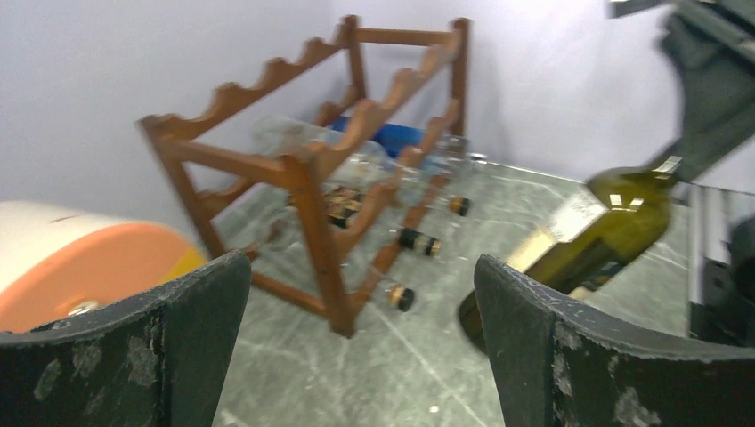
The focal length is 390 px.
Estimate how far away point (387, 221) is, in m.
0.578
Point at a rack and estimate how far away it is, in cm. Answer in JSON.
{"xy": [295, 171], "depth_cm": 33.2}
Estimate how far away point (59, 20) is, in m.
0.436
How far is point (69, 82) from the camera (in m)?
0.459
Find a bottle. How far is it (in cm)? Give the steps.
Location: (609, 221)
Edges: (577, 191), (635, 257)
Size in the image = sqrt((635 - 577)^2 + (257 - 191)^2) = 88 px
Physical size ≈ 6.7 cm
Depth = focal length * physical size / size in the image = 390 * 6.7 / 88 = 29.7 cm
